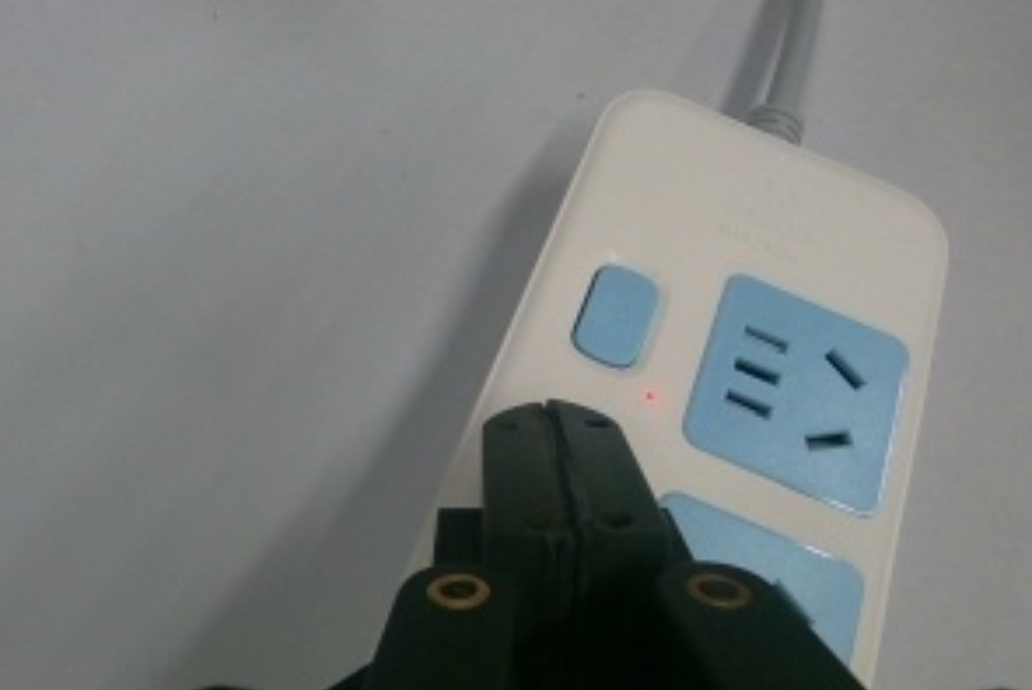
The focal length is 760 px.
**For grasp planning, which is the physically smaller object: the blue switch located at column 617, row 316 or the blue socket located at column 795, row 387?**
blue switch

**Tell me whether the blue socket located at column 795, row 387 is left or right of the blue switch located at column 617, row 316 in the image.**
right

